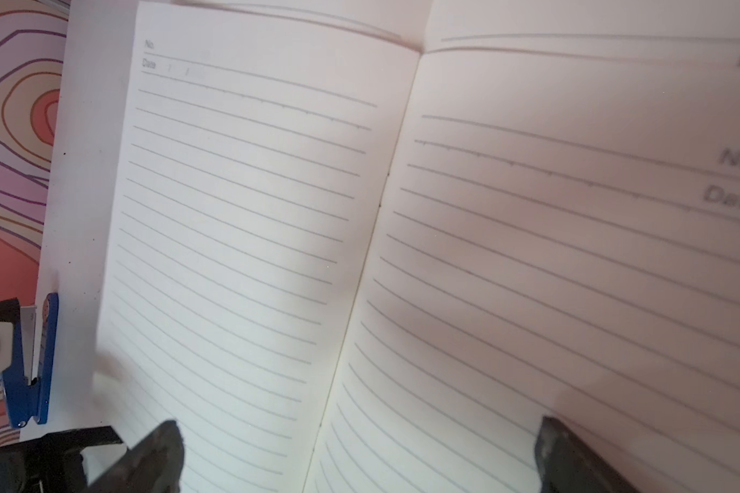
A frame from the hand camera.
What's the distance from my viewpoint to the lined page at (265, 105) in mm? Roughly is fine. Digits only. -> 145
Measure the gap from the fingertips to the notebook at (506, 176). [mm] Roughly is fine. Digits only. -> 82
how do i move the hand so it points straight at the lined page at (265, 105), left/right and up/down
[mm] Roughly is fine. -> 41 left, then 66 up
